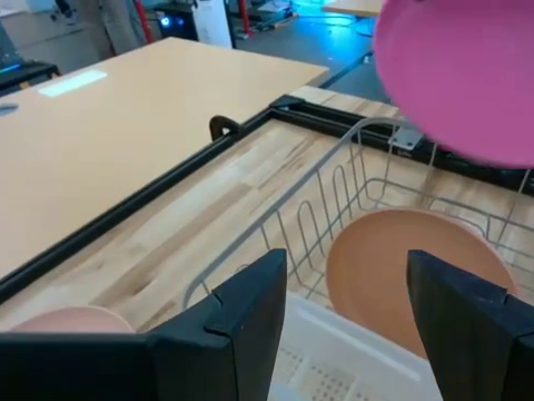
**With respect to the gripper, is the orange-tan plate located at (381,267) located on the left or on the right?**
right

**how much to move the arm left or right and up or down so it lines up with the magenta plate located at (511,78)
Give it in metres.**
right 0.142, then up 0.052

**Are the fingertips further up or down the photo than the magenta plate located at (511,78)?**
down

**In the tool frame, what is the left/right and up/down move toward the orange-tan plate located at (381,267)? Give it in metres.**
right 0.056, then down 0.127

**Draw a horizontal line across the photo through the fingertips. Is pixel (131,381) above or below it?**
below

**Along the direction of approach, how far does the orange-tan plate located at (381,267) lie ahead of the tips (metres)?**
0.219

